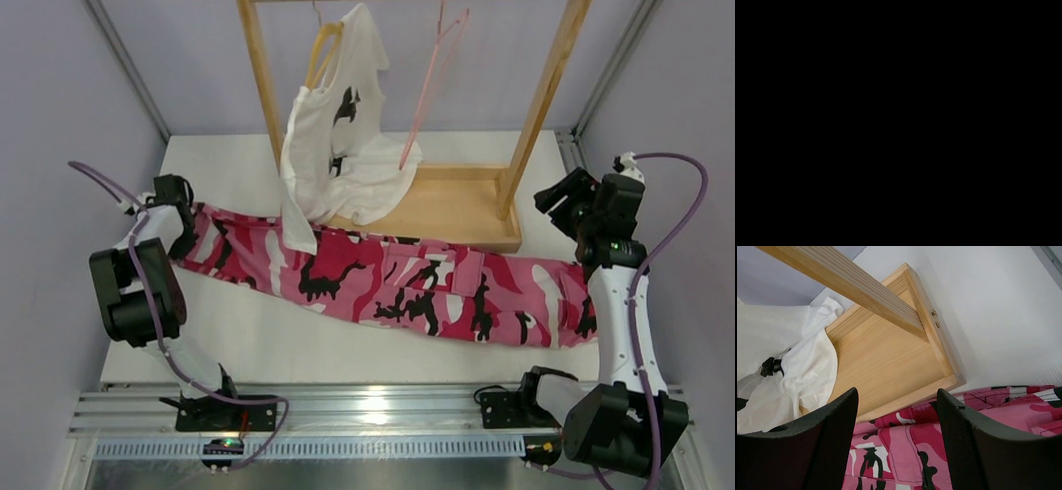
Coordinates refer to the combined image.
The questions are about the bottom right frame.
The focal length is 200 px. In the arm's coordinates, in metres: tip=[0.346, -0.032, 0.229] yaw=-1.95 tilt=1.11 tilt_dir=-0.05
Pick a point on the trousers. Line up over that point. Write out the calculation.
Trousers: at (904, 449)
Where the gripper would land: (968, 393)
Offset right in the image ≈ -0.092 m
Offset up in the image ≈ -0.088 m
Image right, in the arm's axes = (cos(yaw), sin(yaw)) = (cos(-1.95), sin(-1.95)) = (-0.370, -0.929)
Image up, in the arm's axes = (-sin(yaw), cos(yaw)) = (0.929, -0.370)
Move = offset right × image right + offset up × image up = -0.092 × (-0.370, -0.929) + (-0.088) × (0.929, -0.370) = (-0.048, 0.118) m
Goal = tip + move = (0.346, -0.032) + (-0.048, 0.118) = (0.298, 0.086) m
Length of the move = √((-0.048)² + 0.118²) = 0.127 m
Already lined up (within 0.02 m)? 0.127 ≥ 0.02, so no
